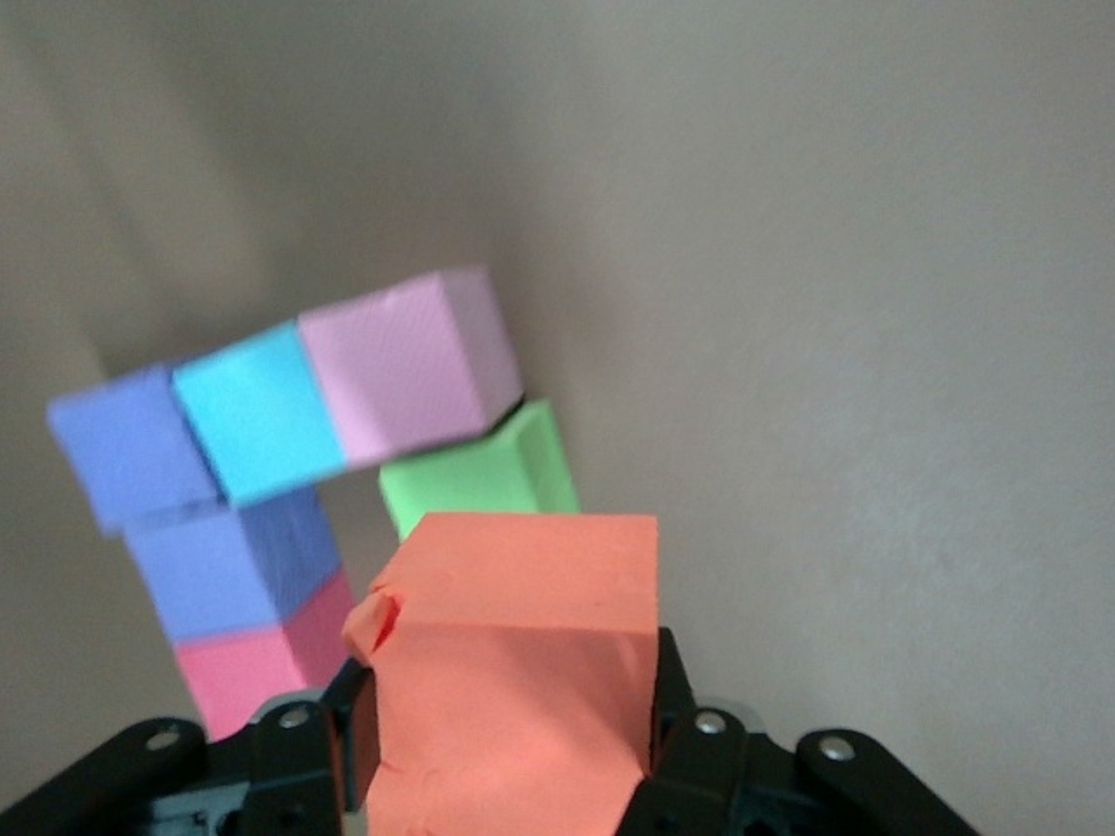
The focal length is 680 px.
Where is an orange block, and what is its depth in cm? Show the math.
Location: (506, 627)
Opposite edges: (377, 674), (654, 674)
Size in the image = 654 - 377 = 277 px
Real size ≈ 5.4 cm
Distance from the camera = focal length × real size / size in the image = 680 × 5.4 / 277 = 13.3 cm
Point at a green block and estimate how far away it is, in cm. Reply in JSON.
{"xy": [506, 471], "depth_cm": 25.9}
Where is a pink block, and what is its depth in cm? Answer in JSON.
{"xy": [412, 357], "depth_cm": 24.9}
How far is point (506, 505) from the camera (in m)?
0.265
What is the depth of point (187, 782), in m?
0.104
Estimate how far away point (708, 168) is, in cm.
27.3
